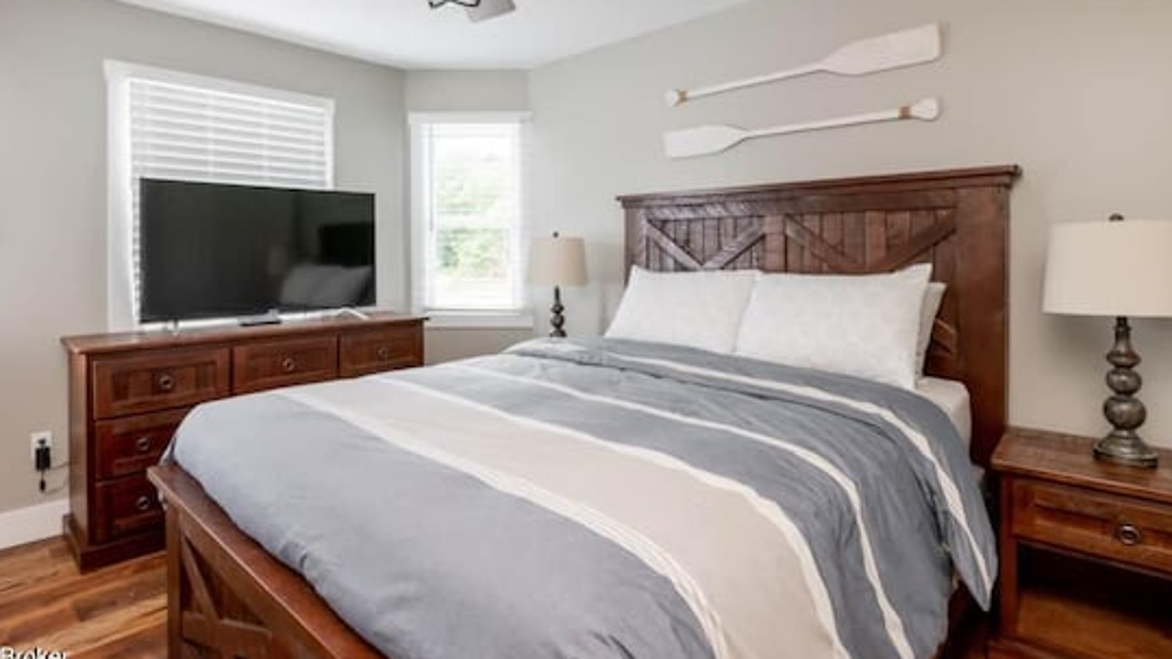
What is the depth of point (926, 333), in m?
2.462
